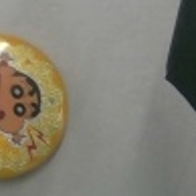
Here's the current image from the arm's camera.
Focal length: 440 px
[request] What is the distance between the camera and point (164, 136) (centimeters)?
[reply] 14.6
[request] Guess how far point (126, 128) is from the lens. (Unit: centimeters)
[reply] 14.3
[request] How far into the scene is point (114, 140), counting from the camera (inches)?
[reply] 5.5
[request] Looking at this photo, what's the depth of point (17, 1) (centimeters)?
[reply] 14.4
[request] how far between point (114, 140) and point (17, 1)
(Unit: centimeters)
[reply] 5.4
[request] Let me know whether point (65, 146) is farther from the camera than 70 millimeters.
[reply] Yep
